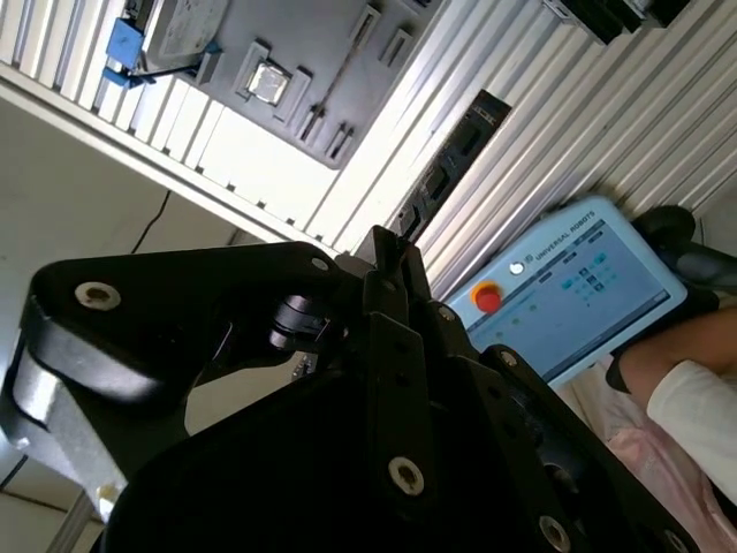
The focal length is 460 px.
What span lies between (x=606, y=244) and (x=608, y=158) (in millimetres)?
98

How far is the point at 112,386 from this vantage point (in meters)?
0.07

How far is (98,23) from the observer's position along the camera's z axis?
1.452 ft

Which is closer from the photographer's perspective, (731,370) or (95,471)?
(95,471)

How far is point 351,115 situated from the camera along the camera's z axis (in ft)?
1.57

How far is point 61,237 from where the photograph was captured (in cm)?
133.9

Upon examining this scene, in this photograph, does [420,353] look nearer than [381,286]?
Yes

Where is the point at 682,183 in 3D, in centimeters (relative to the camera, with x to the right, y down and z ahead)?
(36.7, -10.7, 52.6)

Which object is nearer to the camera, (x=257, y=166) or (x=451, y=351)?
(x=451, y=351)

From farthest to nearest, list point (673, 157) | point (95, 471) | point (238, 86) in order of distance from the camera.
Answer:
1. point (673, 157)
2. point (238, 86)
3. point (95, 471)

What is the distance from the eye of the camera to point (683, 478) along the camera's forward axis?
0.79 metres

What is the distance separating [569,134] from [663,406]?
483mm

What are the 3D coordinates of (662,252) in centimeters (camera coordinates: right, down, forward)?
(35.0, -2.7, 53.4)

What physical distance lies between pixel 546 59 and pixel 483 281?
0.25 meters

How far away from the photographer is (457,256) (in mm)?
573

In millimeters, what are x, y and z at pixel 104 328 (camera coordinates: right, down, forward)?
(-39, 8, 68)

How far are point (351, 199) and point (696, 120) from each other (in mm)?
388

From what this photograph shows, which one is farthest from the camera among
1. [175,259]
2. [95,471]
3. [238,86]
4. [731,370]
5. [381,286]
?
[731,370]

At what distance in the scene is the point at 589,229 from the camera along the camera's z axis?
51.8 cm

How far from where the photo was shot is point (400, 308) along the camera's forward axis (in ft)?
0.37

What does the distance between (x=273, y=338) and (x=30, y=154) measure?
1499 millimetres

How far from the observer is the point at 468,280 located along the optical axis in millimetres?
590

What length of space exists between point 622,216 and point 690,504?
1.912ft
